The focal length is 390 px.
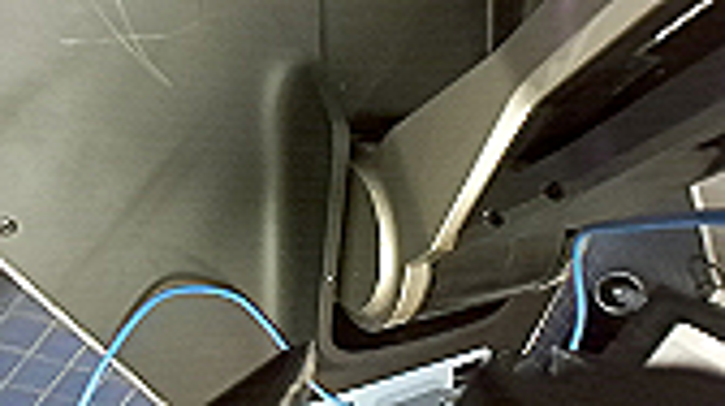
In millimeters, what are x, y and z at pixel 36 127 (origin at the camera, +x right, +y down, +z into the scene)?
(-165, -44, 198)

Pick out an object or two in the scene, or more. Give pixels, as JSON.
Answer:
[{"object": "blue cable", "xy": [200, 291]}]

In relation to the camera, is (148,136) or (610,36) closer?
(610,36)

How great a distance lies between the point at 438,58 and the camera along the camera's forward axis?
0.335 metres

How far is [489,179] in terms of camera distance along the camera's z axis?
183 mm

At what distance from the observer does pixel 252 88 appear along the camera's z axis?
24.3 cm

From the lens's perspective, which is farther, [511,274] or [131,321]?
[511,274]

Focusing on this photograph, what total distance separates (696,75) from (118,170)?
26.3 cm

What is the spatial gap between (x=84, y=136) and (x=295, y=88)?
0.397ft

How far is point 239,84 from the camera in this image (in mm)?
239

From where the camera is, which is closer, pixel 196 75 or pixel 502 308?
pixel 196 75

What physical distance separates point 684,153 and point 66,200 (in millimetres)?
289

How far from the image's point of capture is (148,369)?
9.86 inches

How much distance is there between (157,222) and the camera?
0.235 m

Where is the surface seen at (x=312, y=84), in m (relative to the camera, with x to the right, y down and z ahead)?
(-0.027, -0.081, 0.243)

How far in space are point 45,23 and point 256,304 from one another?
0.198 m

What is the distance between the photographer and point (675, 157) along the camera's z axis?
0.146 m

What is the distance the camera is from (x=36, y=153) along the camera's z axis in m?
0.200
